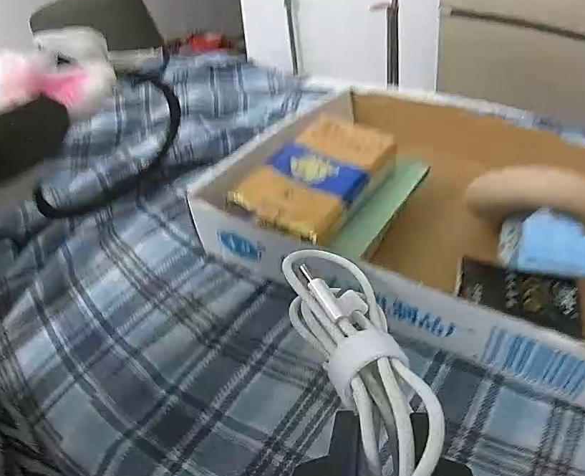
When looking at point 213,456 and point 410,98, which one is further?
point 410,98

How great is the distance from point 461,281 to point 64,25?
108.9cm

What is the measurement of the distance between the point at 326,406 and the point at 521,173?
146 millimetres

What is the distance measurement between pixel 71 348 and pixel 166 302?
6.4 cm

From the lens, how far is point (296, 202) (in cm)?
21.4

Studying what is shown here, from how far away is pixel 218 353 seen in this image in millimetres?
213

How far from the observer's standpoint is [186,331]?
0.717ft

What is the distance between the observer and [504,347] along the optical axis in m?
0.16

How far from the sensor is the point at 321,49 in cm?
169.5

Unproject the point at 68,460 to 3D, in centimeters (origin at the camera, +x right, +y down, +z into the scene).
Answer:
(-11.3, 9.8, 17.1)

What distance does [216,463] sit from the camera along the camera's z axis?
16.7 cm

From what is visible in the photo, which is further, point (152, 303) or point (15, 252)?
point (15, 252)

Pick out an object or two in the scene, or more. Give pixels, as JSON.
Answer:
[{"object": "coiled white cable", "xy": [376, 385]}]

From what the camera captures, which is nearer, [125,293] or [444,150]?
[125,293]

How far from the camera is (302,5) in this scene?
1606 mm

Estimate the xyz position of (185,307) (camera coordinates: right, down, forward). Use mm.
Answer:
(-59, 36, 234)

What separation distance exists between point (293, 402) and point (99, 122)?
0.34 m

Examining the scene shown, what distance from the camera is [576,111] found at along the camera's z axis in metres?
0.89
